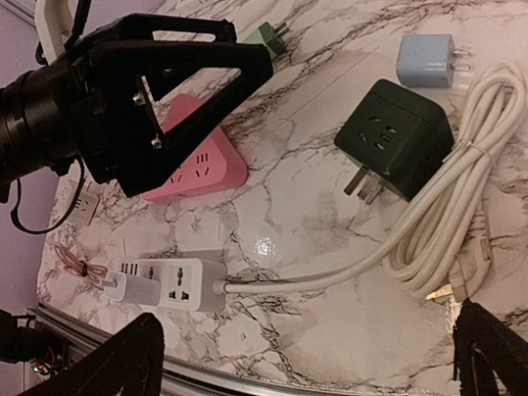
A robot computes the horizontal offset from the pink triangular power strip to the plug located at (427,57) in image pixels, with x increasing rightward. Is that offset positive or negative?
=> Positive.
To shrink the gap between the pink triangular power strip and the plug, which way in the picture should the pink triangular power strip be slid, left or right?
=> Right.
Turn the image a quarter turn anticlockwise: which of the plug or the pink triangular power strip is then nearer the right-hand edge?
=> The pink triangular power strip.
